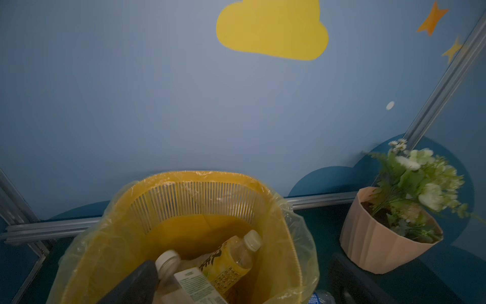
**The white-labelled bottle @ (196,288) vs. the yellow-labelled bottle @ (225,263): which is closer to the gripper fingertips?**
the white-labelled bottle

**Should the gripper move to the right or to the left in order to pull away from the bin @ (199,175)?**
right

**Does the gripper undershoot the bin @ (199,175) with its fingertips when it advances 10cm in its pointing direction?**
yes

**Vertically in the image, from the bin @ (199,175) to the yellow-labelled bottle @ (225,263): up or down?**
down

